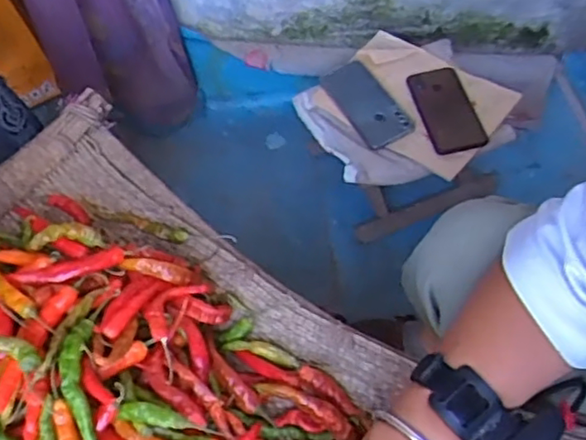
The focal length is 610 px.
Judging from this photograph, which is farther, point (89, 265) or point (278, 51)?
point (278, 51)

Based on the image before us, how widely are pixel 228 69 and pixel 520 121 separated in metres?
0.547

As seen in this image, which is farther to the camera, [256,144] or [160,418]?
[256,144]

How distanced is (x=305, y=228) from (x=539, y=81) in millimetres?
525

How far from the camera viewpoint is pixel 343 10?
3.472ft

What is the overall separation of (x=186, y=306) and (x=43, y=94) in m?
0.826

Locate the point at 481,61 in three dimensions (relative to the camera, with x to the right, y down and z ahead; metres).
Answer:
(0.357, -0.300, 1.165)

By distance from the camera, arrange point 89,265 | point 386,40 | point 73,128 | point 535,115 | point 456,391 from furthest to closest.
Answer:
1. point 535,115
2. point 386,40
3. point 73,128
4. point 89,265
5. point 456,391

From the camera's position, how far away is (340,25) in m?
1.082

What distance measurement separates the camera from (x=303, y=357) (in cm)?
54.6

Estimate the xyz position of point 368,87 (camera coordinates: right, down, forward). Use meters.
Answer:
(0.120, -0.210, 0.972)

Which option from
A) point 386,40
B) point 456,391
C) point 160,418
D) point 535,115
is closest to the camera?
point 456,391

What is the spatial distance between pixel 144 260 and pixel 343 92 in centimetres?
52.2

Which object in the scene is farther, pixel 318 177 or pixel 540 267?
pixel 318 177

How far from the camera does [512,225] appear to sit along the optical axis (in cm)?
47.3

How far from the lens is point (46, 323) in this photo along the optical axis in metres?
0.509

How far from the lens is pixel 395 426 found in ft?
1.309

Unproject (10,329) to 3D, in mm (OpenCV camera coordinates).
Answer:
(-241, 94, 525)

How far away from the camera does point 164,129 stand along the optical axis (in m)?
1.121

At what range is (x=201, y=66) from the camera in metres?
1.107

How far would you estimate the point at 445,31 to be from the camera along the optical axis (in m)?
1.127

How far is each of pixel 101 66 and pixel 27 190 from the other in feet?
1.484

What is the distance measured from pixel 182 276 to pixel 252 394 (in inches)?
4.97
